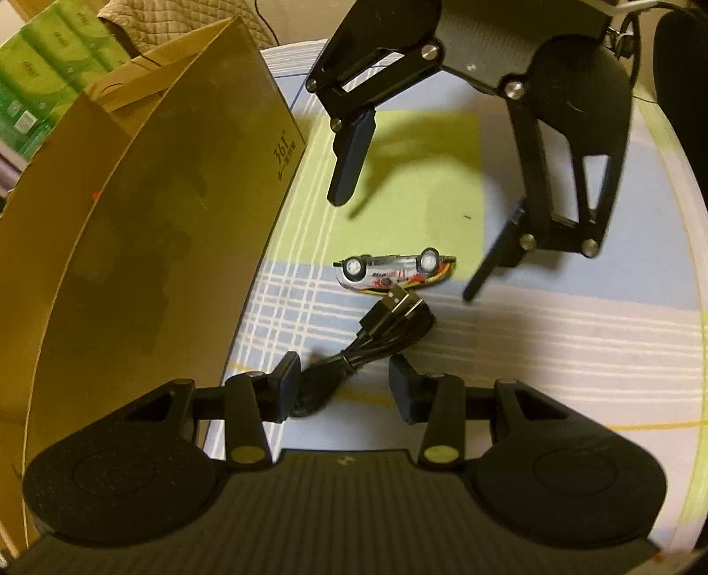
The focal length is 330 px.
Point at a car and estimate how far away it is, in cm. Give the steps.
Position in the image: (394, 272)
Endpoints: (336, 279), (456, 265)
Size in pixels = √((456 - 336)² + (279 - 265)²) = 121 px
Actual size ≈ 6.9 cm
Distance = focal length · actual size / size in pixels = 330 · 6.9 / 121 = 18.8 cm
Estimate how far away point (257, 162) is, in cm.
19.7
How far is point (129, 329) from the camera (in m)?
0.12
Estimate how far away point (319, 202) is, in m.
0.23
